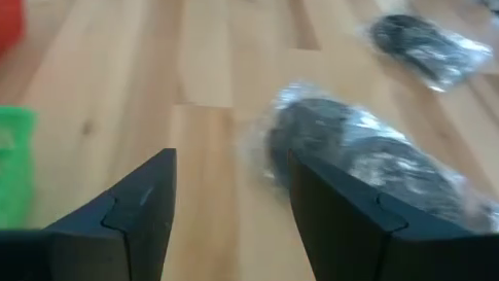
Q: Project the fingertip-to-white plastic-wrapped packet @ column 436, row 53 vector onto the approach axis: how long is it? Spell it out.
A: Twenty-one centimetres
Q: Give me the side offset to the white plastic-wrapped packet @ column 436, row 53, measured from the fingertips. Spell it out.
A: Right by twenty centimetres
